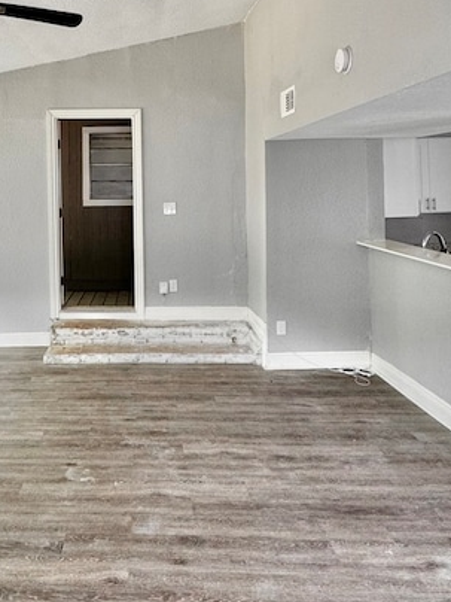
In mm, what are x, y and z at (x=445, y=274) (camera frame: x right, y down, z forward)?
(1398, -231, 3783)

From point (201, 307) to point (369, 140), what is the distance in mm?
2204

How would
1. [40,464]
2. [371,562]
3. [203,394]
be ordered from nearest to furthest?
[371,562] → [40,464] → [203,394]

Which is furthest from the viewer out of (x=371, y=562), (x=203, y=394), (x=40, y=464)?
(x=203, y=394)

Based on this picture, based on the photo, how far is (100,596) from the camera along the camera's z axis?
2248 mm

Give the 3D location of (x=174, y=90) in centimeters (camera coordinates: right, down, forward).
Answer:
(-50, -211, 489)

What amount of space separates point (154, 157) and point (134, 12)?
152cm

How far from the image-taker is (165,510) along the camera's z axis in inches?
111

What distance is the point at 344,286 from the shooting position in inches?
190

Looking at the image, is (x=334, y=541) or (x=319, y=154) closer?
(x=334, y=541)

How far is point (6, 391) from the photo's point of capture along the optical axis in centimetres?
413

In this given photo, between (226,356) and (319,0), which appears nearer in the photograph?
(319,0)

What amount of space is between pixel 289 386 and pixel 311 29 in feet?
8.87

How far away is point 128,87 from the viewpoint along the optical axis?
4.81 metres

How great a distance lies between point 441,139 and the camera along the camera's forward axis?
4.83 meters

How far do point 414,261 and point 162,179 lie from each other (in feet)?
7.68

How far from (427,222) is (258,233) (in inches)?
68.6

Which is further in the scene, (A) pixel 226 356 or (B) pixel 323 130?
(A) pixel 226 356

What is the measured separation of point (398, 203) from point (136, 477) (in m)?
3.17

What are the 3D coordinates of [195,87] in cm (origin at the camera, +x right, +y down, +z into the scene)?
(-29, -214, 491)

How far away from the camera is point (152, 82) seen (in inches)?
190

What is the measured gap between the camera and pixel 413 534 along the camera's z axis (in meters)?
2.83

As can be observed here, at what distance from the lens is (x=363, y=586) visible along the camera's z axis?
247 centimetres
